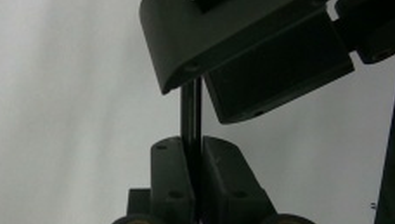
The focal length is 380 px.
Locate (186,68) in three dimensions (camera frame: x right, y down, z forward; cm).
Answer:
(-0.3, -0.9, 8.0)

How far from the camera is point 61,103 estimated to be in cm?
16.9

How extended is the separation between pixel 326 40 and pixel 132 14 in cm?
10.3

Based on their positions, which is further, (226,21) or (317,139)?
(317,139)

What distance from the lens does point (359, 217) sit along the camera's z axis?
0.610 ft

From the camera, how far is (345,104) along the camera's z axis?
0.194m

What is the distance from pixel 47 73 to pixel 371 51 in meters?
0.131

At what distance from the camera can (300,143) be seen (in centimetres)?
18.7

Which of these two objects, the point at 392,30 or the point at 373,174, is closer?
the point at 392,30

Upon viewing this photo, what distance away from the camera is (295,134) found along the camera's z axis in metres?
0.187

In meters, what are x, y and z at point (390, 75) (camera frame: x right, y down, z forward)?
(0.096, -0.018, 0.201)

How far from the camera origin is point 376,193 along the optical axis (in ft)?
0.622

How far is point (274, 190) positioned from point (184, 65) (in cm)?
11.8

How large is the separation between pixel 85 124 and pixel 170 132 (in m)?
0.040

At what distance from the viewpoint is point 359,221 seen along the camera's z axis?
0.609 ft

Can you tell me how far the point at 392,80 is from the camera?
200 millimetres

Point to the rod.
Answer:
(191, 120)

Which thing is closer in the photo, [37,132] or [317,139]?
[37,132]
